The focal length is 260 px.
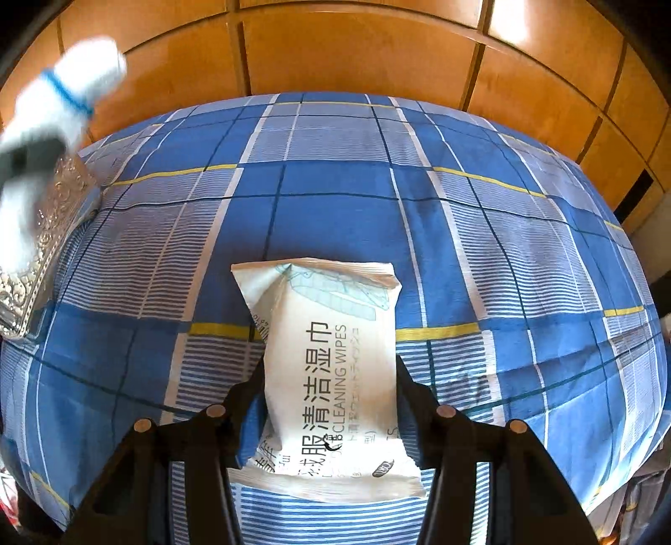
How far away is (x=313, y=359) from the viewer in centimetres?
9.0

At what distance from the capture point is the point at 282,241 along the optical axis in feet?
0.54

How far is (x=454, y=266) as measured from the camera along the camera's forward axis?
0.515 feet

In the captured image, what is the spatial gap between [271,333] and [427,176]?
7.86 inches

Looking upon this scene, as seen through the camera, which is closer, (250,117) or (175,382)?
(175,382)

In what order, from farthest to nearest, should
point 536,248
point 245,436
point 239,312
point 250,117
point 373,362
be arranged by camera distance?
point 250,117, point 536,248, point 239,312, point 373,362, point 245,436

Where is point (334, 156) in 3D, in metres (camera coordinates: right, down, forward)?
(0.004, -0.126, 0.215)

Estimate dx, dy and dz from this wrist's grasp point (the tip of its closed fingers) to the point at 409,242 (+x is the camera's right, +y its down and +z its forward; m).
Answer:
(0.053, -0.070, 0.037)

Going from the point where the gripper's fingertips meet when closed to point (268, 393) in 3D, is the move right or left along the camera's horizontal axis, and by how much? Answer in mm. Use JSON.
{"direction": "left", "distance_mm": 23}

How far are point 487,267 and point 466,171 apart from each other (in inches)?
4.93

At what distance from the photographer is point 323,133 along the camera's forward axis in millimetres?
237

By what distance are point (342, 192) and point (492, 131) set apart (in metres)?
0.32

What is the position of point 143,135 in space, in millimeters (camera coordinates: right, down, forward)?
(-286, -243, 263)

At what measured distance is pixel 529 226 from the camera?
185mm

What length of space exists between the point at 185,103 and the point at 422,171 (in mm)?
432

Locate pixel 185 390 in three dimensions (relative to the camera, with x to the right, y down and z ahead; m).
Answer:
(-0.075, 0.051, 0.112)

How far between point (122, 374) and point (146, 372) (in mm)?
20

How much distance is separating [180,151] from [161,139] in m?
0.08

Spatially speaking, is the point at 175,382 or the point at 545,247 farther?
the point at 545,247

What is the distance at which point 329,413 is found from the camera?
0.08m

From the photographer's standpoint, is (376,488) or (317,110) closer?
(376,488)

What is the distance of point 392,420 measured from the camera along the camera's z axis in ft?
0.28

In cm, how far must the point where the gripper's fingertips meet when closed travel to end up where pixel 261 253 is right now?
8.2

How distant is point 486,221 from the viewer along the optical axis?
18.2cm

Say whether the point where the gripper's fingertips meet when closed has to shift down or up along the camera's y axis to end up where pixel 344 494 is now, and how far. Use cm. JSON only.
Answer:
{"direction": "down", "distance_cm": 4.6}

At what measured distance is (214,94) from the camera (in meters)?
0.32

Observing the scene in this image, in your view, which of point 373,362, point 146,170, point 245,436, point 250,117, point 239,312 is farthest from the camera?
point 250,117
